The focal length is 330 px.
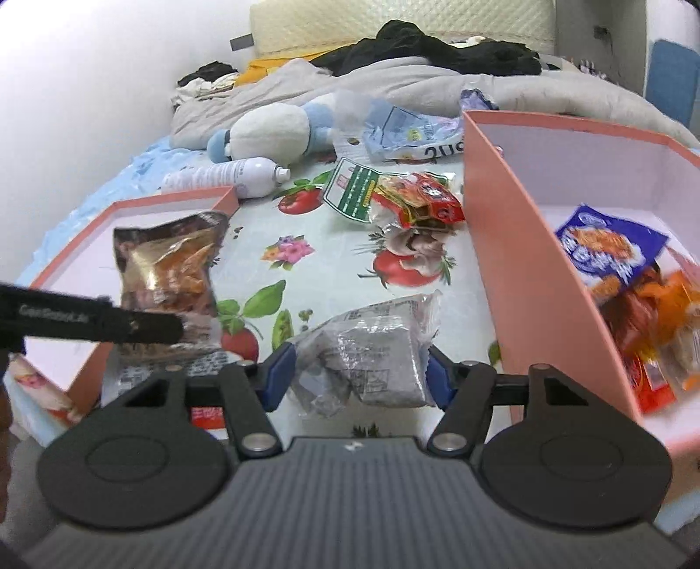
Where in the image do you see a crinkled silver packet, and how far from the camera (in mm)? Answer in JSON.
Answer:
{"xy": [372, 346], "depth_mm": 134}

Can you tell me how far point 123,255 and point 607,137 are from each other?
1.655 ft

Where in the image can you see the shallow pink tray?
[66,272]

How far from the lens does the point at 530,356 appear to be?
15.0cm

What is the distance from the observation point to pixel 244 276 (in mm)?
328

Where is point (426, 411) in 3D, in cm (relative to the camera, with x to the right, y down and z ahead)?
(4.7, 8.9, 19.3)

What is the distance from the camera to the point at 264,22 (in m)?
1.489

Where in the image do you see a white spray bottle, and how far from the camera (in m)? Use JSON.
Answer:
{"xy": [236, 175], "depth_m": 0.427}

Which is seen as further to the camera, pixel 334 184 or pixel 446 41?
pixel 446 41

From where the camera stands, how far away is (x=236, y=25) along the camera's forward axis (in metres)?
1.567

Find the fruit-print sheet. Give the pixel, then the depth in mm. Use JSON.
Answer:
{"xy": [333, 263], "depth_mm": 323}

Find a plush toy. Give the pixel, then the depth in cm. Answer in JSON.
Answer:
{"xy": [271, 131], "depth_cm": 43.9}

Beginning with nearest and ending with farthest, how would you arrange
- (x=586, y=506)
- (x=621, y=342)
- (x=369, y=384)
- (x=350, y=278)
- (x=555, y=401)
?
(x=586, y=506) < (x=555, y=401) < (x=369, y=384) < (x=621, y=342) < (x=350, y=278)

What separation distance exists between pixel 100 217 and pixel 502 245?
2.140ft

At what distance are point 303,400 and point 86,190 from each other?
1575 millimetres

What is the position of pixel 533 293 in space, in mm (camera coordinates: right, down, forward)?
(90, 11, 147)

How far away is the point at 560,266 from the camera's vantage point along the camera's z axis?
0.113 metres

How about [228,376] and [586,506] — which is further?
[228,376]

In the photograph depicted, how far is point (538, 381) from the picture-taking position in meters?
0.076

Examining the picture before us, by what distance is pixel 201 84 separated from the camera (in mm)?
1533

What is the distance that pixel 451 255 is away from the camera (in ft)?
1.014

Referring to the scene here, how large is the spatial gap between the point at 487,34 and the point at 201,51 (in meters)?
1.842

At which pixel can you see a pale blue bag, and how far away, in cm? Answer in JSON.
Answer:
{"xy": [407, 131], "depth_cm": 50.9}
